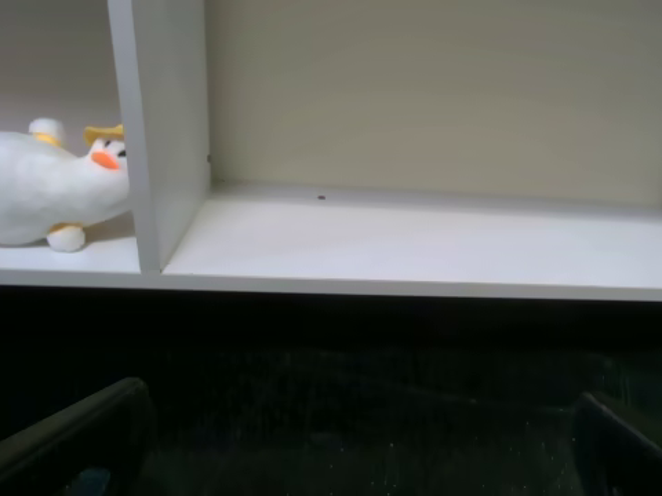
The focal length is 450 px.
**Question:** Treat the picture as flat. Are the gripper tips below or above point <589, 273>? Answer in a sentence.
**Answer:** The gripper tips appear below point <589, 273> in the picture.

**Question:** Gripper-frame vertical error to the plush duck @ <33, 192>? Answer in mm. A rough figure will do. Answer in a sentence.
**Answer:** The gripper should go 28 mm down.

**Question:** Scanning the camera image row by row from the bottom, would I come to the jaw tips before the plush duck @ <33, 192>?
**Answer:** Yes.

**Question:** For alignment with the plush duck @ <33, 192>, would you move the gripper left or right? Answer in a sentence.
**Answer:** Pretty sure it's left.

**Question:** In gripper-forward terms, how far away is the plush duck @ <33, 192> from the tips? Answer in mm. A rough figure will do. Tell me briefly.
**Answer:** 194 mm from the fingertips.

